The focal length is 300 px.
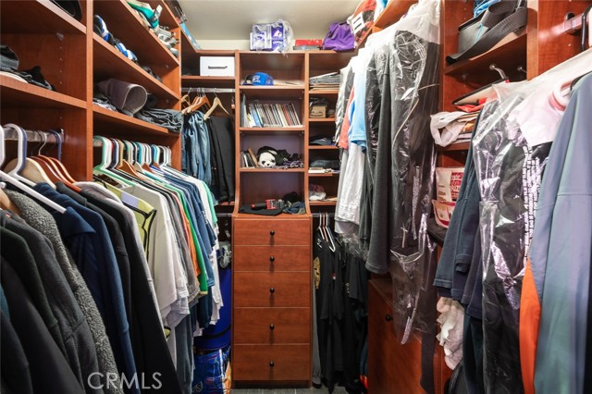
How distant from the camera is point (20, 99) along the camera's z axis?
829 millimetres

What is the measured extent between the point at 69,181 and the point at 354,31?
1.92 metres

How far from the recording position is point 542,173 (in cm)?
64

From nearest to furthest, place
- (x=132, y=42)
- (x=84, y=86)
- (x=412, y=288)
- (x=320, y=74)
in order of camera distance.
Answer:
(x=84, y=86) < (x=412, y=288) < (x=132, y=42) < (x=320, y=74)

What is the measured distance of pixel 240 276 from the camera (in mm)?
2092

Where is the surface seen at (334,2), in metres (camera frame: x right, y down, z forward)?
(0.26, -1.32, 2.05)

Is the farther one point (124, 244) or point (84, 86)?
point (84, 86)

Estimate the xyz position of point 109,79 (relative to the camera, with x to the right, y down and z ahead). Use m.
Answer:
(-0.85, -0.54, 1.37)

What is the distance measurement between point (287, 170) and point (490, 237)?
65.4 inches

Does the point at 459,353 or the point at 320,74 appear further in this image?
the point at 320,74

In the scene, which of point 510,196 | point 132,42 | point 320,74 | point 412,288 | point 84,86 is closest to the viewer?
point 510,196

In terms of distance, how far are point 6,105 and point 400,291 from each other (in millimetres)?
1506

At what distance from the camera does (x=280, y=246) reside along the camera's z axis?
209cm

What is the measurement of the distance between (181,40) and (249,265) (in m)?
1.58

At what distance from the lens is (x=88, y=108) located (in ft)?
3.23

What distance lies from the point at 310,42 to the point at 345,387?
2579 mm

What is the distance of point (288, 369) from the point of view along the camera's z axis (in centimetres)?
211

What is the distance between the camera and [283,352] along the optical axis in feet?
6.91

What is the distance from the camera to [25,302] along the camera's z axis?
49 centimetres

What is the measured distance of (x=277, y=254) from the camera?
209 cm

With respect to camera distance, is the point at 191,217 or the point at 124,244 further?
the point at 191,217

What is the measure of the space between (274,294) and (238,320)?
1.01ft

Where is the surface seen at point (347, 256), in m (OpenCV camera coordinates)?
(0.36, 0.42, 2.13)
